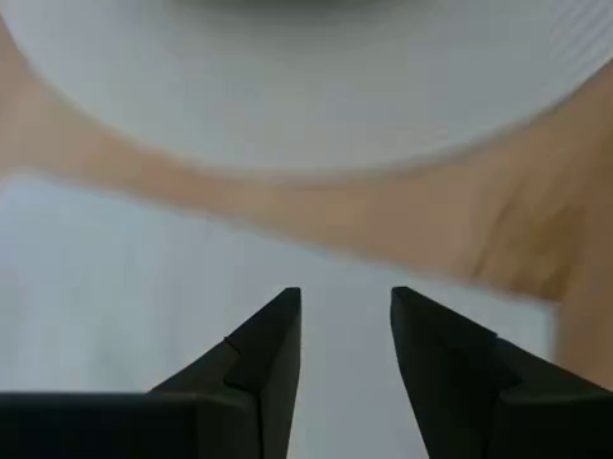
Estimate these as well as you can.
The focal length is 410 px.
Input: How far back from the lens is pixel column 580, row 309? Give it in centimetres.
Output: approximately 15.9 centimetres
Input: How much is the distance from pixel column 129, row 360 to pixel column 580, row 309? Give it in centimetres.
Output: approximately 18.1 centimetres
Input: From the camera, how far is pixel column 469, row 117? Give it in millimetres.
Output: approximately 177 millimetres
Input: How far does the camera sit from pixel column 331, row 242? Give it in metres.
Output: approximately 0.174 metres
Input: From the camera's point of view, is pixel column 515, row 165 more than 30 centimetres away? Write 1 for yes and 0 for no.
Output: 0
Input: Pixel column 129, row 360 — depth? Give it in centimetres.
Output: approximately 16.9 centimetres
